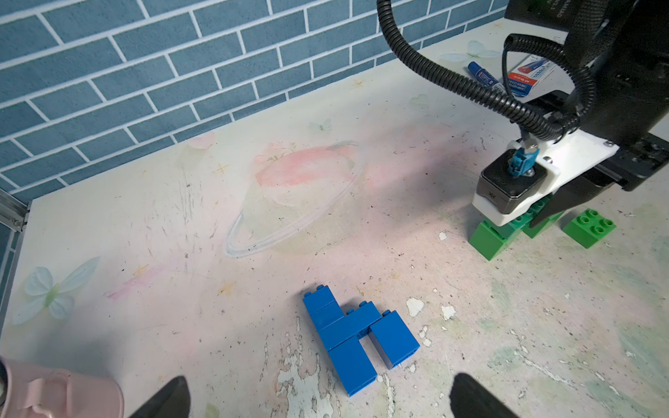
From the lens, point x=578, y=342 is about 27.2 centimetres away.
The image puts point x=384, y=257 at a depth of 33.7 centimetres.
Straight-line distance, point x=63, y=354 to point x=590, y=72: 56.1 centimetres.
The additional distance from the camera to point x=19, y=295, beyond point x=63, y=354, is 4.9 centimetres.
Point x=303, y=136 is at a depth of 48.3 centimetres.
